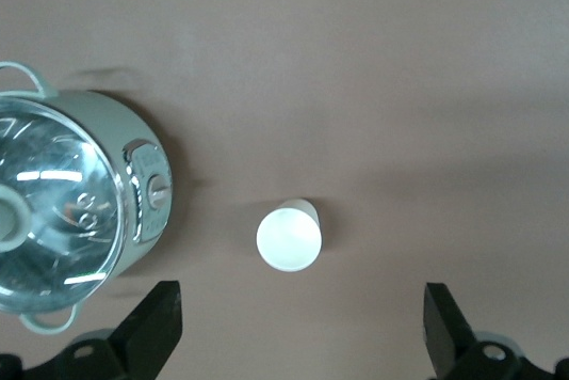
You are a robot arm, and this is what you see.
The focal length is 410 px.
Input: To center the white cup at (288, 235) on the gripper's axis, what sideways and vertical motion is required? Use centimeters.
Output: 3.8 centimeters to the left, then 6.8 centimeters down.
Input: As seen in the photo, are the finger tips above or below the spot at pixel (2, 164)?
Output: Below.
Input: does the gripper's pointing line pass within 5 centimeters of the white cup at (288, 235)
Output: No.
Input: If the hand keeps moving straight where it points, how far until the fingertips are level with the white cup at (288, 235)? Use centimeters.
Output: ~31.8 centimeters.
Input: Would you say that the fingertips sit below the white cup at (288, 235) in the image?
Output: Yes.
